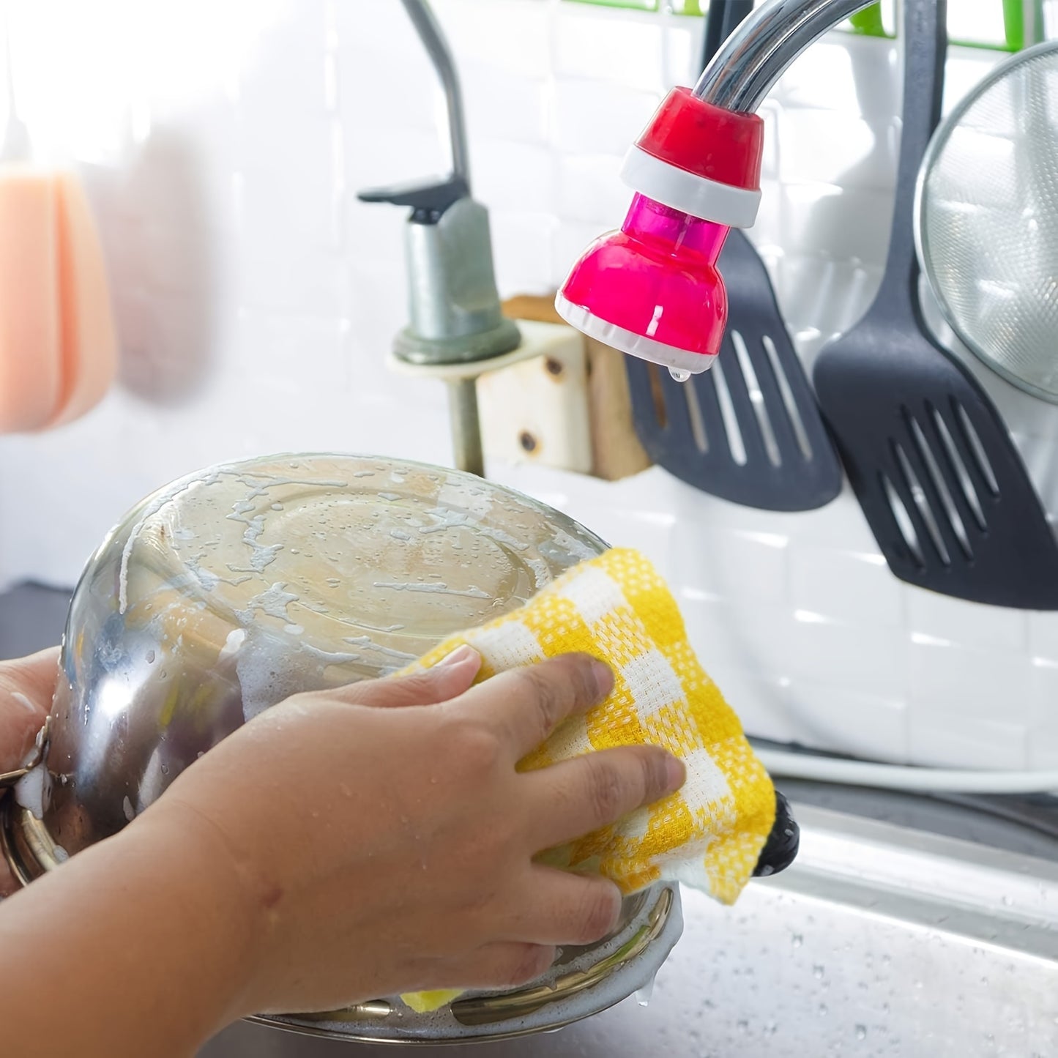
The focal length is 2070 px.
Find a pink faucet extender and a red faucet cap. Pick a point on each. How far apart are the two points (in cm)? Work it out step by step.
Pink faucet extender: pixel (672, 238), depth ≈ 67.6 cm
Red faucet cap: pixel (699, 159), depth ≈ 65.0 cm
Difference across the image ≈ 2.2 cm
Depth difference = 67.6 − 65.0 = 2.6 cm
Total distance = √(difference across the image² + depth difference²) = √(2.2² + 2.6²) = 3.4 cm
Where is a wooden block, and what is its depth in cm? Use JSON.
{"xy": [602, 396], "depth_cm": 100.1}
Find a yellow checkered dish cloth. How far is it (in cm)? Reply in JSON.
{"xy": [639, 714], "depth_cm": 68.3}
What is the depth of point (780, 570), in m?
1.00
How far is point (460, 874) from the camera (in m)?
0.63
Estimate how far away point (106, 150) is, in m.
1.15
